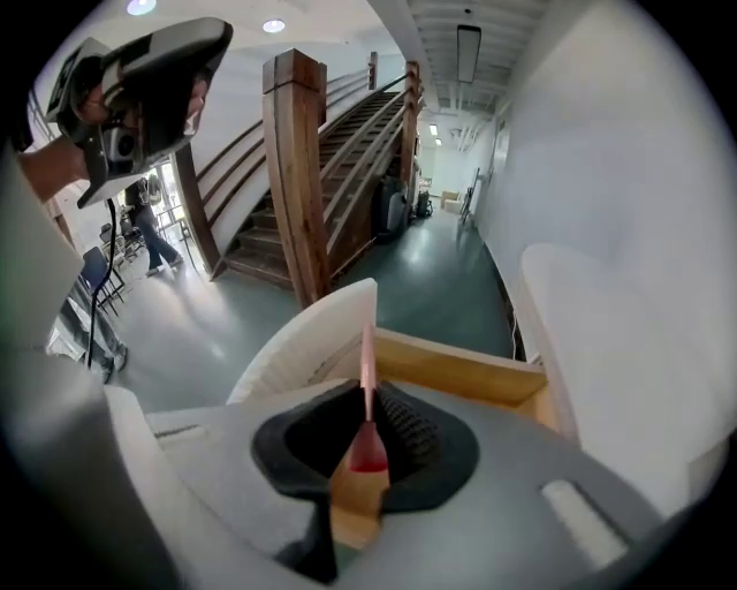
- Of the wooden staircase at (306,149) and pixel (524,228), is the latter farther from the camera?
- Yes
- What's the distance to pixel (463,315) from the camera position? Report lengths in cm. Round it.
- Approx. 119 cm
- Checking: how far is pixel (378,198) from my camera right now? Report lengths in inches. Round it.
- Approx. 69 in
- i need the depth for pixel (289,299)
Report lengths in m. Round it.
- Approx. 1.22 m
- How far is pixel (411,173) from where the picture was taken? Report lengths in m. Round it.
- Approx. 2.22 m
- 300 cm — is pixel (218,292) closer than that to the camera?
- Yes
